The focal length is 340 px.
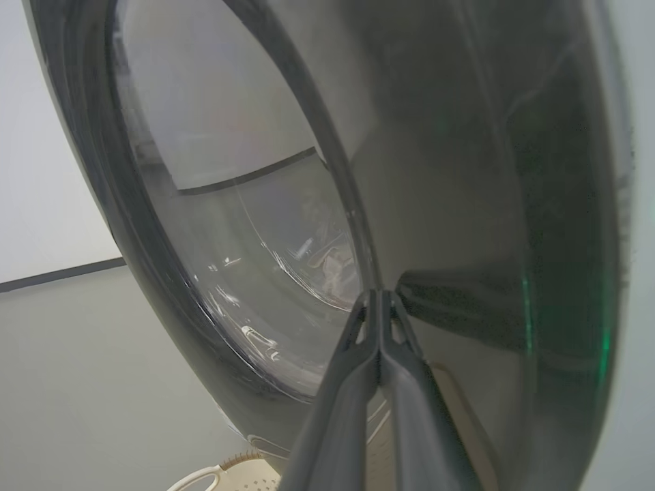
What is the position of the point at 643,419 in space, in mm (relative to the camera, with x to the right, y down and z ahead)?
(115, 64, 105)

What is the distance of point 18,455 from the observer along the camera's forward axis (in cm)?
67.2

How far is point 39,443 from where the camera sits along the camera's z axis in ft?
2.26

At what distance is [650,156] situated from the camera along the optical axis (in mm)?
78

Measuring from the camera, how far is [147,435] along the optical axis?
26.08 inches

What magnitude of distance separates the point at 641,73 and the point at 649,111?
10 mm

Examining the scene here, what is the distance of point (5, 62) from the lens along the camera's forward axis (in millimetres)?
950

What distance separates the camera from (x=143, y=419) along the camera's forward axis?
701mm

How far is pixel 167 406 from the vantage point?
2.352ft

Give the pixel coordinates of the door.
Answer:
(477, 226)

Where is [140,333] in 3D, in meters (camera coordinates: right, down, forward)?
(-0.501, 0.240, 0.956)

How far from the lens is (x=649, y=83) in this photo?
0.07 m
